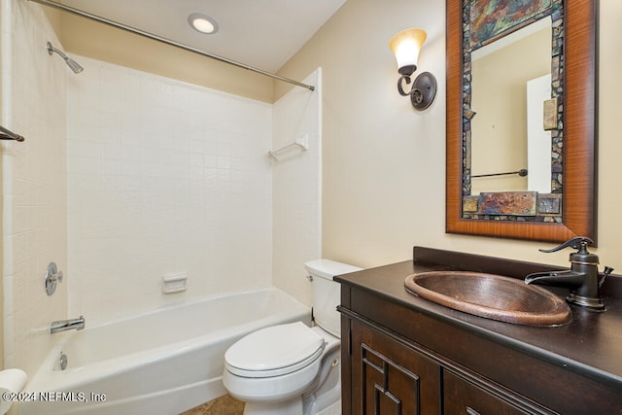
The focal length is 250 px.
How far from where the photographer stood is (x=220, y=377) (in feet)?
4.93

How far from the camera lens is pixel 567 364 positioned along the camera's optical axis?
42 cm

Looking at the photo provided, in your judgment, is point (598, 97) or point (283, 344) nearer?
point (598, 97)

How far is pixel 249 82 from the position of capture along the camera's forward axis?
7.74ft

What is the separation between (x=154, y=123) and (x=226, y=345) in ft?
5.56

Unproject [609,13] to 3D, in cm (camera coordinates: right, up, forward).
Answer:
(82, 53, 69)

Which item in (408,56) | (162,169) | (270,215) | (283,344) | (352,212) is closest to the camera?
(408,56)

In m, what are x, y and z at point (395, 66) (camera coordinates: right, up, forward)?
(0.43, 0.72, 1.30)

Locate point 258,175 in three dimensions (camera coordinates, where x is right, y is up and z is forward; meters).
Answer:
(-0.51, 0.31, 2.42)

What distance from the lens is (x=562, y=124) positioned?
2.52 ft

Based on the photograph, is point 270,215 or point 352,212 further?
point 270,215

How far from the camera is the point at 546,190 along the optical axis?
805 mm

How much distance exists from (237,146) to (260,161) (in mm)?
255

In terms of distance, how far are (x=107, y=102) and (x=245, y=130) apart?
1.00 m

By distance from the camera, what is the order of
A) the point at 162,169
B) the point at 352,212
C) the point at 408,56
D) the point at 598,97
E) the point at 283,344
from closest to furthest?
the point at 598,97 → the point at 408,56 → the point at 283,344 → the point at 352,212 → the point at 162,169

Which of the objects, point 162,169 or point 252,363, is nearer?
point 252,363

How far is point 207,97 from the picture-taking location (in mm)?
2164

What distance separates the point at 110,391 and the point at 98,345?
0.66m

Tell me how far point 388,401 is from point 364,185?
1017mm

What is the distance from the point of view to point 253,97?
2385 mm

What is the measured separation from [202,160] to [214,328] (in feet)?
4.64

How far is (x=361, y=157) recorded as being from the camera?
149cm

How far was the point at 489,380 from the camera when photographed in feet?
1.75
